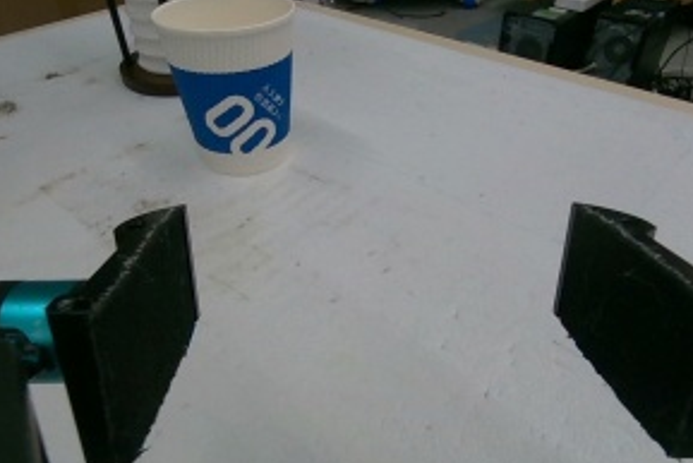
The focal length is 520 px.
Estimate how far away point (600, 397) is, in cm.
20.2
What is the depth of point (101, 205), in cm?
31.0
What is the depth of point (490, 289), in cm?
24.9
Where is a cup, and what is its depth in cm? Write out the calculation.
Location: (236, 82)
Endpoints: (176, 82), (291, 82)
Span in the image = 291 - 176 = 115 px
Physical span ~ 6.6 cm
Distance = focal length * physical span / span in the image = 520 * 6.6 / 115 = 29.8 cm
